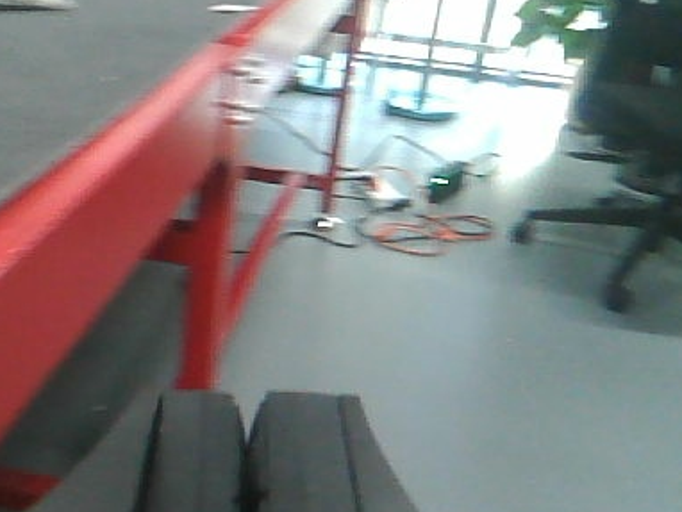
the point at [556, 289] distance from lens: 2.21 m
Euclidean distance the point at [556, 289] to the point at [438, 411]: 0.65 m
lens-to-point at [149, 20] distance: 0.91 m
the point at [438, 411] or the point at [179, 498] nearer camera: the point at [179, 498]
